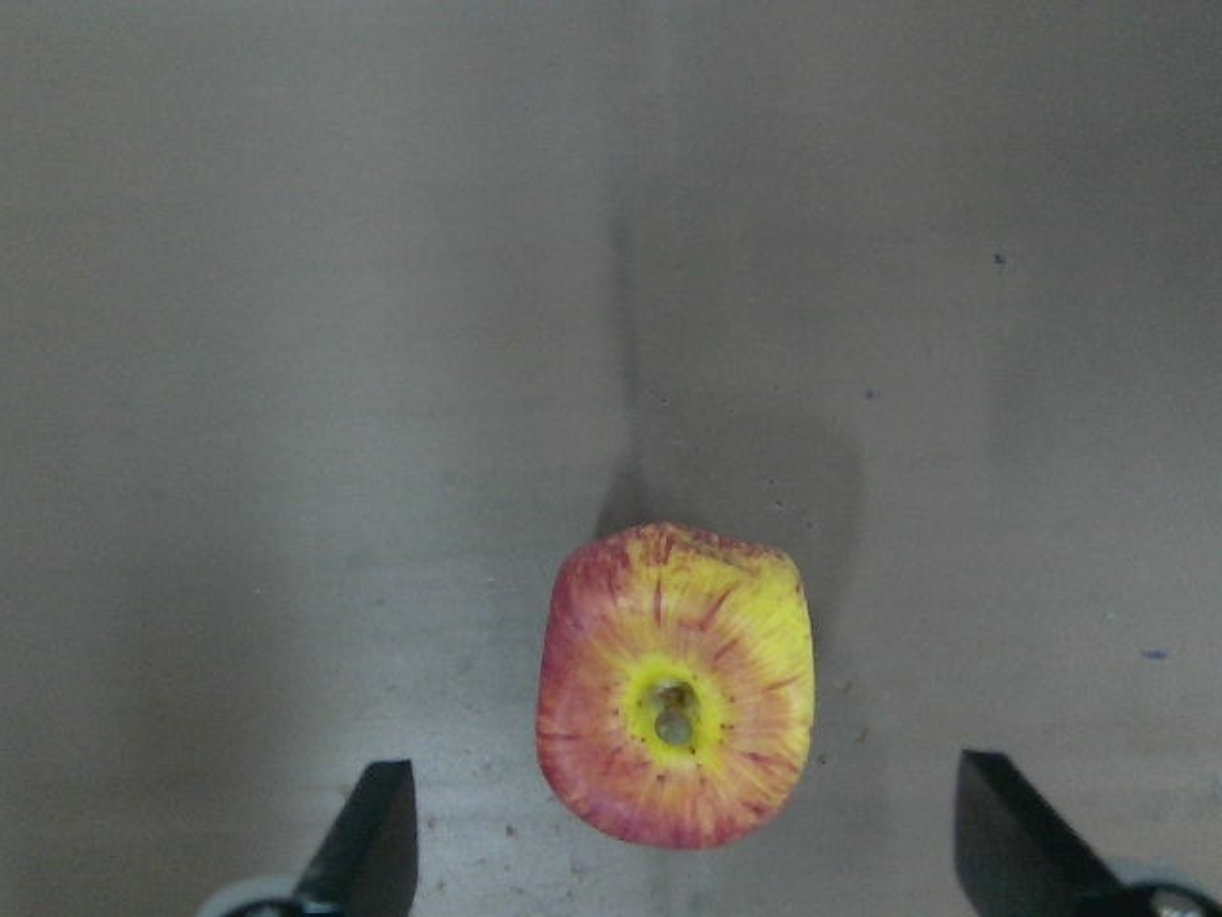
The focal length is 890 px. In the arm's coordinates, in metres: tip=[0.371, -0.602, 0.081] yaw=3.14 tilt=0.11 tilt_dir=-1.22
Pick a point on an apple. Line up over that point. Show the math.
Apple: pixel (676, 679)
Going straight down, the gripper lands at: (679, 752)
Error right in the image ≈ 0.000 m
Error up in the image ≈ 0.015 m
Image right, in the arm's axes = (cos(yaw), sin(yaw)) = (cos(3.14), sin(3.14)) = (-1.000, 0.002)
Image up, in the arm's axes = (-sin(yaw), cos(yaw)) = (-0.002, -1.000)
Move = error right * image right + error up * image up = 0.000 * (-1.000, 0.002) + 0.015 * (-0.002, -1.000) = (0.000, -0.015) m
Target = tip + move = (0.371, -0.602) + (0.000, -0.015) = (0.371, -0.617) m
Length of the move = sqrt(0.000^2 + (-0.015)^2) = 0.015 m
Lined up to begin with (within 0.02 m)? 0.015 < 0.02, so yes
